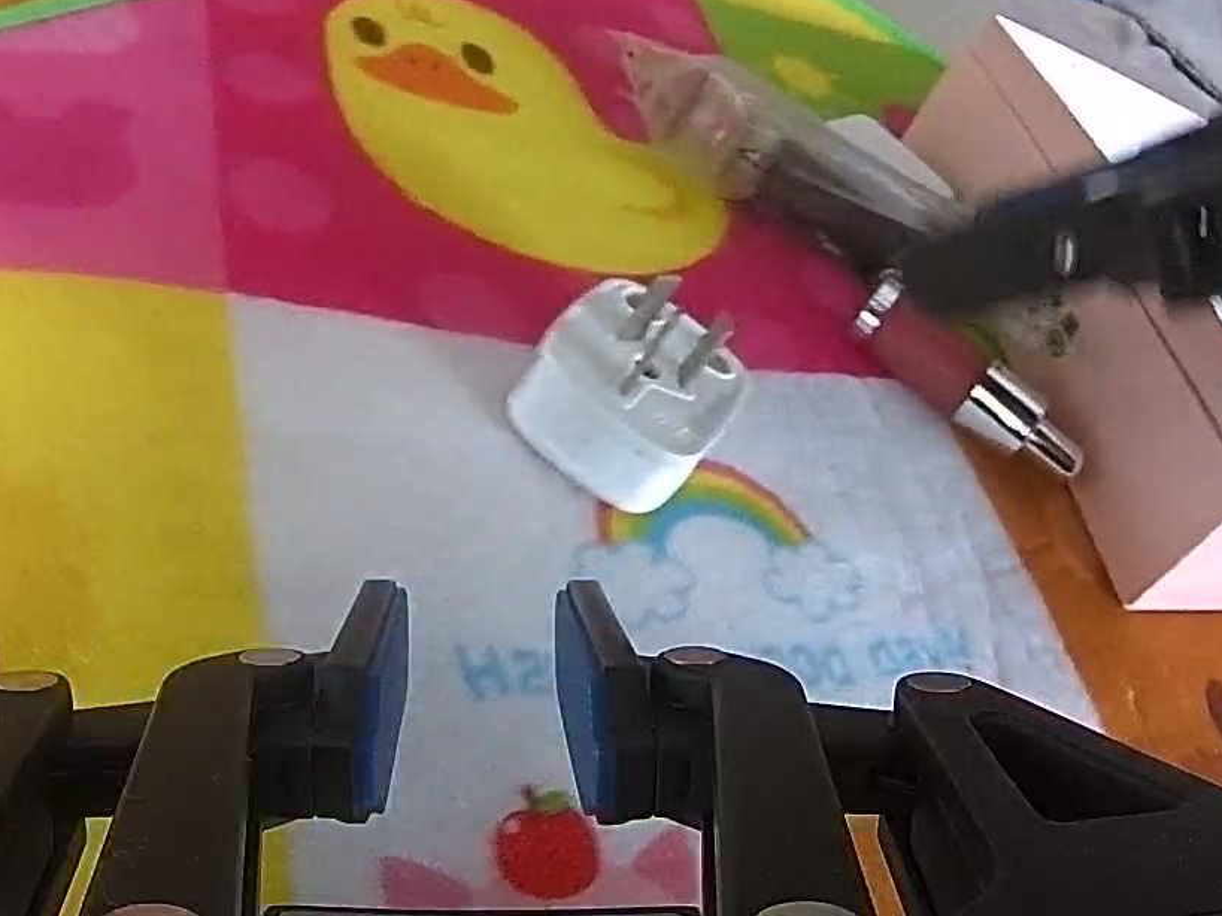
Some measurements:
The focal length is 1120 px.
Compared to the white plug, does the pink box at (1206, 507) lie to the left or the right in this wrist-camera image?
Right.
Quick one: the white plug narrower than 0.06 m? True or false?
True.
